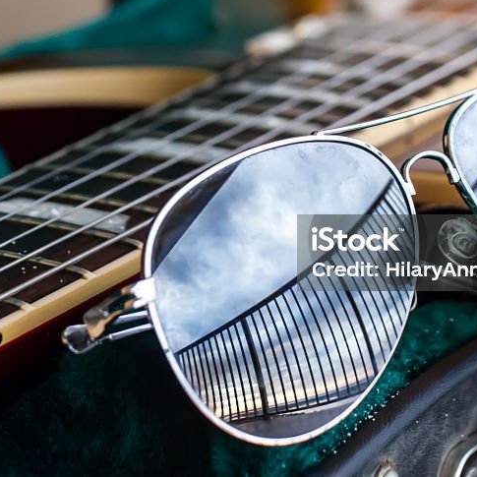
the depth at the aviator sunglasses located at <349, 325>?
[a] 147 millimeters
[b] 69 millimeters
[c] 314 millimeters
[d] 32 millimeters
[c]
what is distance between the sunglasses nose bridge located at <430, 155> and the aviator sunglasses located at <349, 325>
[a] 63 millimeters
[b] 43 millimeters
[b]
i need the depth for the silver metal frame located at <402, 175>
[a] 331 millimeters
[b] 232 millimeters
[a]
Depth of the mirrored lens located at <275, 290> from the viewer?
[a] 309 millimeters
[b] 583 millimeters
[a]
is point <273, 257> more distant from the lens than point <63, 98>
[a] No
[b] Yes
[a]
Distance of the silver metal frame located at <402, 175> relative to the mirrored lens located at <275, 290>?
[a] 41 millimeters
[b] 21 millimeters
[a]
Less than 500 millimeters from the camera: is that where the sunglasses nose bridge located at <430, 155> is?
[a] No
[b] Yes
[b]
